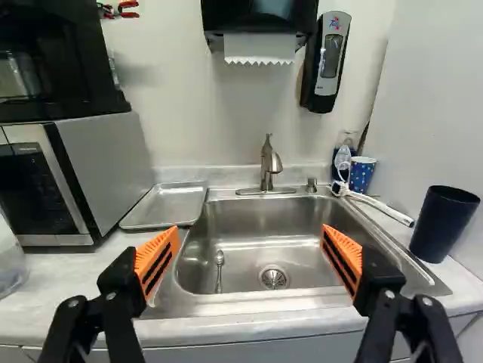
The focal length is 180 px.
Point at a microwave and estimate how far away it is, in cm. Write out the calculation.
Position in the image: (76, 174)
Edges: (70, 119), (82, 244)
Apparent size = √((82 − 70)² + (244 − 119)²) = 126 px
True size ≈ 29.4 cm
Depth = focal length × true size ÷ apparent size = 180 × 29.4 ÷ 126 = 42.0 cm
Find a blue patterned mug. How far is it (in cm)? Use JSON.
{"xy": [363, 165], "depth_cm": 67.4}
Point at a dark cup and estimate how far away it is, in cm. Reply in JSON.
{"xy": [448, 209], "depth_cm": 36.0}
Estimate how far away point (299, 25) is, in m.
0.458
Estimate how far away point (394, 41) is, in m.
0.587
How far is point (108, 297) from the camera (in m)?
0.101
